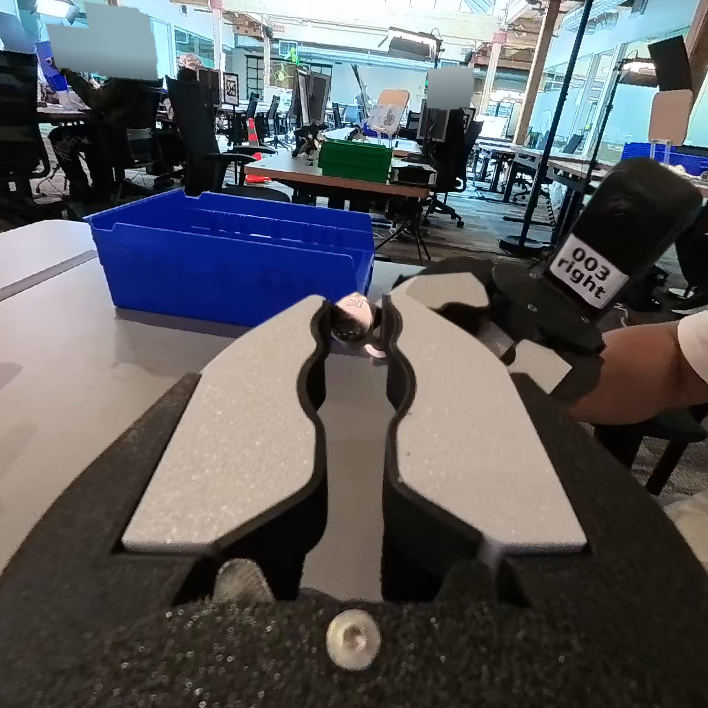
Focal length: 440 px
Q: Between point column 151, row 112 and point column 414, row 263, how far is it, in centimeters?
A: Looks like 240.9 centimeters.
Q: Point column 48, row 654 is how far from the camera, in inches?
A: Maybe 2.1 inches.
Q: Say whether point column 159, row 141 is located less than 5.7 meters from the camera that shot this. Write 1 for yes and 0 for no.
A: 1
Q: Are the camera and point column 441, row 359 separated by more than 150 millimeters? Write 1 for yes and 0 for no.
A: 0
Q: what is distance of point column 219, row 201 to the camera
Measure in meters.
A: 0.632 meters from the camera.
